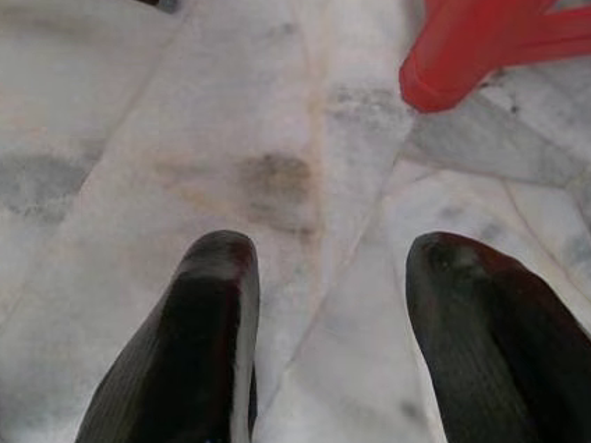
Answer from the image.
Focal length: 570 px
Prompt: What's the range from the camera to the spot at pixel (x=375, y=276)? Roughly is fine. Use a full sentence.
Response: The picture puts the spot at pixel (x=375, y=276) at a depth of 0.68 m.

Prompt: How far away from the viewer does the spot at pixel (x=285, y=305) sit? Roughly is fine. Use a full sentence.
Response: The spot at pixel (x=285, y=305) lies at roughly 0.67 m from the camera.

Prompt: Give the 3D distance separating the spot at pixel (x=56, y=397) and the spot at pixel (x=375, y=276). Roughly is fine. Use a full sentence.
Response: The 3D distance between the spot at pixel (x=56, y=397) and the spot at pixel (x=375, y=276) comes to 0.40 m.

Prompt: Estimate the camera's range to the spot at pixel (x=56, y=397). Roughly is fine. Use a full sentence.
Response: In this image, the depth of the spot at pixel (x=56, y=397) is roughly 0.63 m.

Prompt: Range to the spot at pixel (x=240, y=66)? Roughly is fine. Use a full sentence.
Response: The estimated depth of the spot at pixel (x=240, y=66) from the camera is 0.71 m.

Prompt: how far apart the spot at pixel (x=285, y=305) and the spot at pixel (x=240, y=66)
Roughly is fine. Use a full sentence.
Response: Measured point to point, the spot at pixel (x=285, y=305) and the spot at pixel (x=240, y=66) are 0.30 m apart.

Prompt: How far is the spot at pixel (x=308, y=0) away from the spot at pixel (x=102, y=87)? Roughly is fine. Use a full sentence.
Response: The spot at pixel (x=102, y=87) lies at a distance from the spot at pixel (x=308, y=0) of about 0.29 m.

